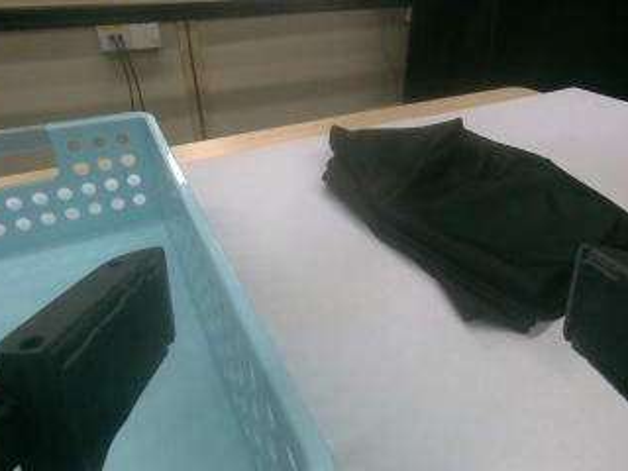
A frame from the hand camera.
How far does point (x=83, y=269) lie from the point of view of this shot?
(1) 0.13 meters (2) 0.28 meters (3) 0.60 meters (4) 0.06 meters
2
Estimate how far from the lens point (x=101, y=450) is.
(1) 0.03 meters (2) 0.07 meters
2
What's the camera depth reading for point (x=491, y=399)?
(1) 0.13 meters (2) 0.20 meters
2
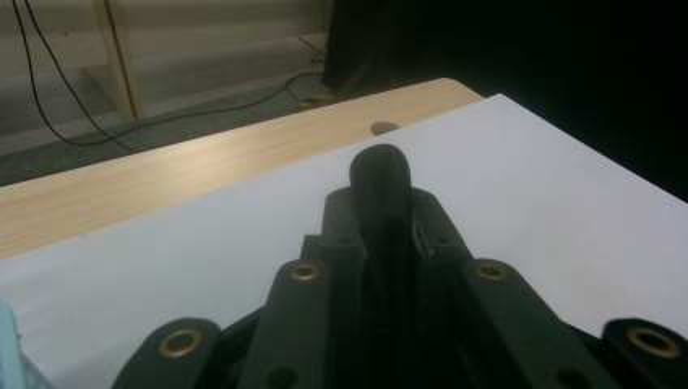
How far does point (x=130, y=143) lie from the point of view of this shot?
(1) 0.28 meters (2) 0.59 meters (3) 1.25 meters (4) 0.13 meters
3
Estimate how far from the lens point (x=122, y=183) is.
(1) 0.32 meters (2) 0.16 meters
1
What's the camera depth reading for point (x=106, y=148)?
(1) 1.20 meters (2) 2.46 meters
1
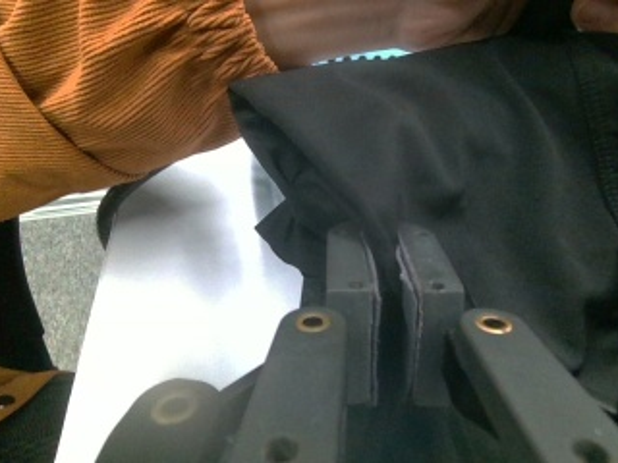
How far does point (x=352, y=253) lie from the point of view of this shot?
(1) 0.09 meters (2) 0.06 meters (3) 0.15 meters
1
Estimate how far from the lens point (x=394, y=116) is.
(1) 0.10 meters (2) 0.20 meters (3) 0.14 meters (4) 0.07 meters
3
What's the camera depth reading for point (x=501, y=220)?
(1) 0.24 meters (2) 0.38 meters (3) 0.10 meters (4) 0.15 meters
4
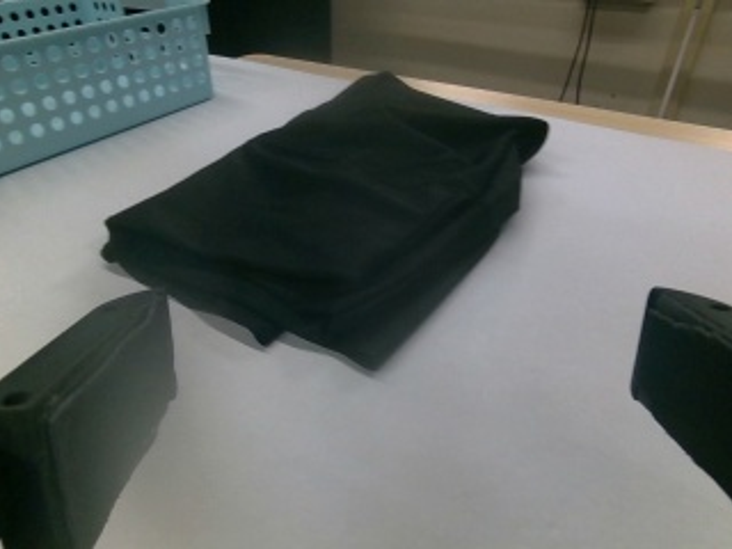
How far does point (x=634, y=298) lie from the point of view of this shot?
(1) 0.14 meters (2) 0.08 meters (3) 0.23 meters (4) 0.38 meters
3
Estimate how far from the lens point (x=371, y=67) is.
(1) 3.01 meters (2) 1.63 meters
2
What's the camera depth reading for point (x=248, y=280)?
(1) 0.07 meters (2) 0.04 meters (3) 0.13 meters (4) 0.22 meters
4
